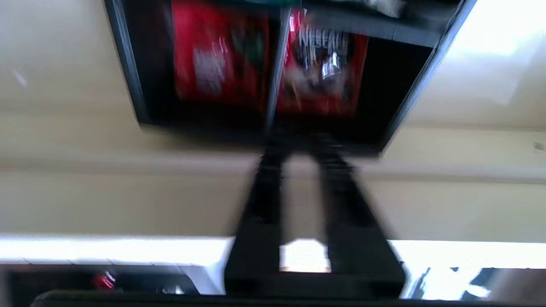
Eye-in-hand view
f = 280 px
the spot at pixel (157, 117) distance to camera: 7 in
